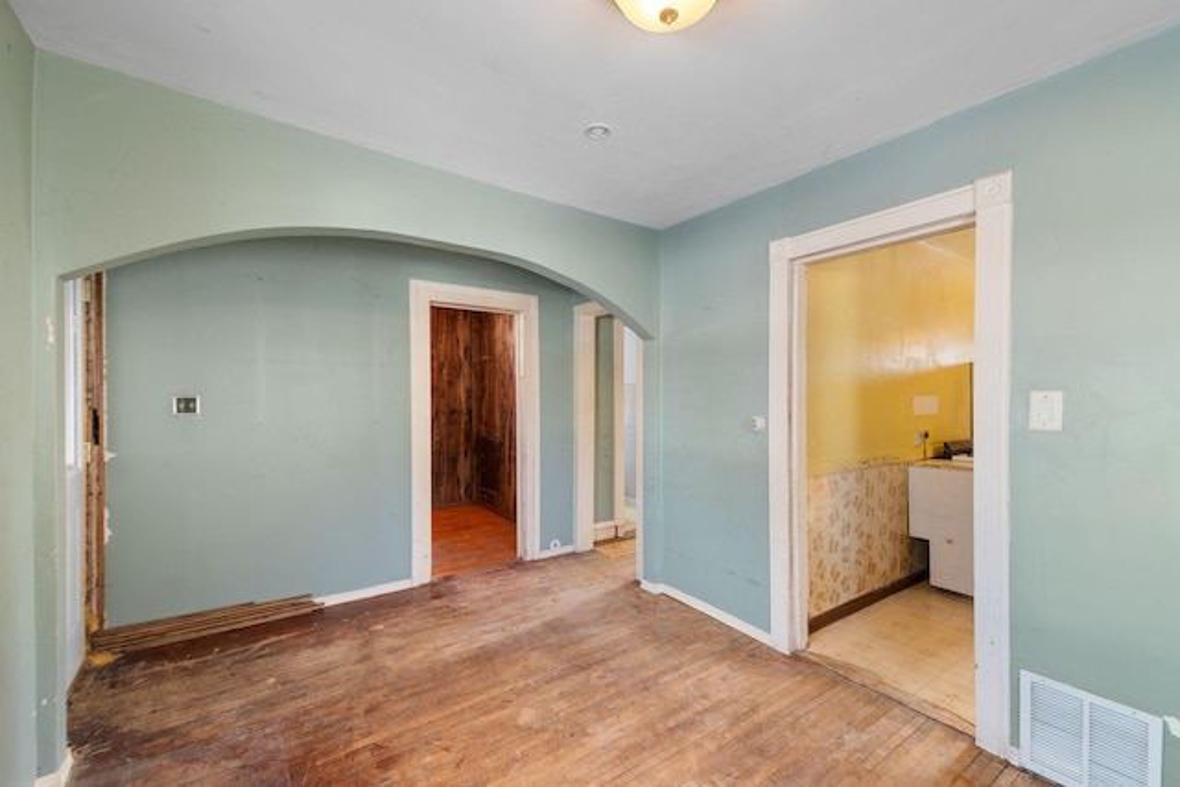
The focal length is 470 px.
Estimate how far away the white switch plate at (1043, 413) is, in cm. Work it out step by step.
Opposite edges: (1045, 390), (1045, 432)
Actual span: about 14.6 cm
Span in the image = 432 - 390 = 42 px
Distance from the camera = focal length * actual span / span in the image = 470 * 14.6 / 42 = 163.4 cm
